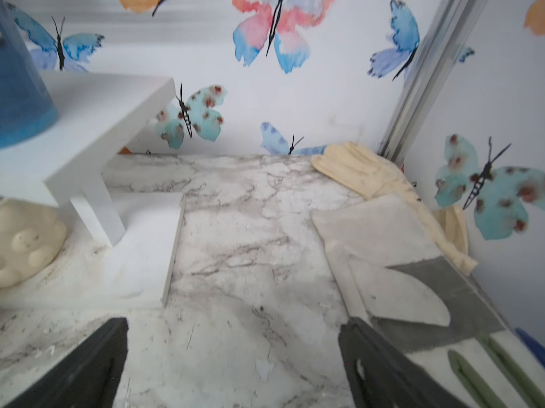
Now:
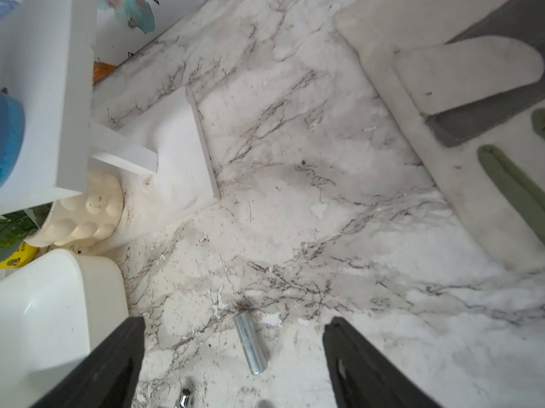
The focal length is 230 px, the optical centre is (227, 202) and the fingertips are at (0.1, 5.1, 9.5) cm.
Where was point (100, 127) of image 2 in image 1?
[98, 177]
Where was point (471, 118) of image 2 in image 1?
[404, 334]
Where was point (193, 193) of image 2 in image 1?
[141, 285]
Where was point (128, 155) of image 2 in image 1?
[101, 215]
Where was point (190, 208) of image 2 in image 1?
[127, 300]
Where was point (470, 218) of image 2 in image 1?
out of view
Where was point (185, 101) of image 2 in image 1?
[177, 204]
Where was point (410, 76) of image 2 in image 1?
[360, 276]
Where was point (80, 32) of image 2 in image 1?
[146, 106]
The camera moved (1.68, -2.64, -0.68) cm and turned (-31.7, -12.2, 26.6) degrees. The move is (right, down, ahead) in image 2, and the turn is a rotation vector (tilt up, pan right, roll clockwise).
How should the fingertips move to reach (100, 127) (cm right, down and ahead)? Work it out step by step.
In image 1: (98, 177)
Lens distortion: small, but non-square pixels can throw off triangulation
Estimated depth ≈ 21.7 cm
Right of the camera ≈ -12.0 cm
Down from the camera ≈ -6.6 cm
From the fingertips = (right, down, depth) - fingertips = (-12.0, -6.6, 21.7) - (0.1, 5.1, 9.5) = (-12.1, -11.7, 12.2) cm
Between the fingers? no
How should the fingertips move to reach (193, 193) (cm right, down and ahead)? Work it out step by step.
In image 1: (141, 285)
Lens distortion: small, but non-square pixels can throw off triangulation
Estimated depth ≈ 25.9 cm
Right of the camera = (x - centre x) * depth / focal length = (193 - 227) * 25.9 / 230 = -3.8 cm
Down from the camera = (y - centre y) * depth / focal length = (193 - 202) * 25.9 / 230 = -1.0 cm
From the fingertips = (right, down, depth) - fingertips = (-3.8, -1.0, 25.9) - (0.1, 5.1, 9.5) = (-3.9, -6.1, 16.4) cm
Between the fingers? no
